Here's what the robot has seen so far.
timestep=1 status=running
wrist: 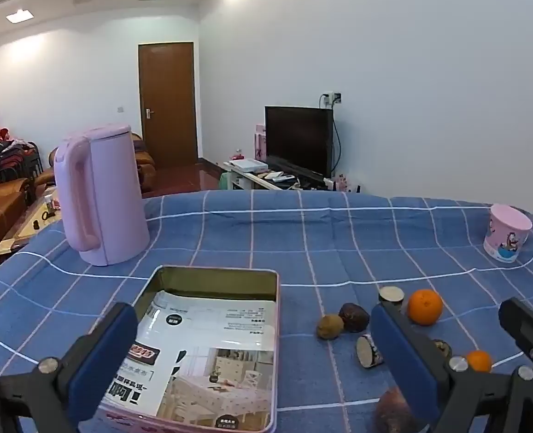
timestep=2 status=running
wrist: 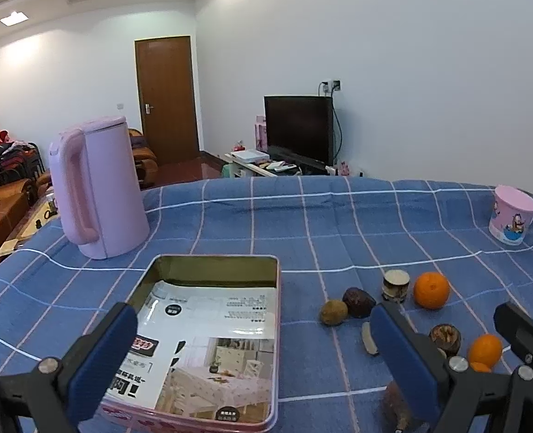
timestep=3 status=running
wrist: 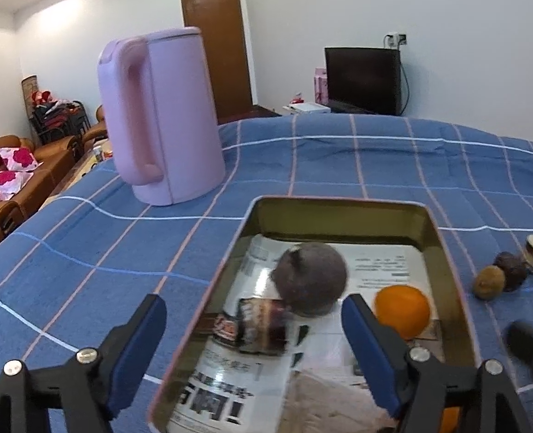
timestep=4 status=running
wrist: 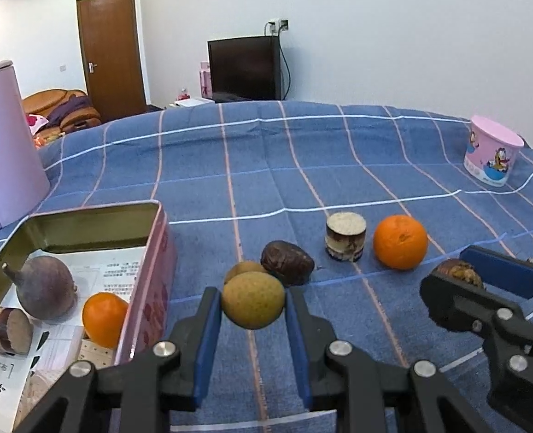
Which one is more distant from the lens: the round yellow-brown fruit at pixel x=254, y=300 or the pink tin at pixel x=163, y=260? The pink tin.
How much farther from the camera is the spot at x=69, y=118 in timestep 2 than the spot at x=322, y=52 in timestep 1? 145 cm.
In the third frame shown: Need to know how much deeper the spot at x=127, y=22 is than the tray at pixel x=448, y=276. 274 cm.
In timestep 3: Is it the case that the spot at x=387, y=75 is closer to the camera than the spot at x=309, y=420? No.
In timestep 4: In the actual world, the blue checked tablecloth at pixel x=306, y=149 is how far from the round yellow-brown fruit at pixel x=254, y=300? 30 cm.
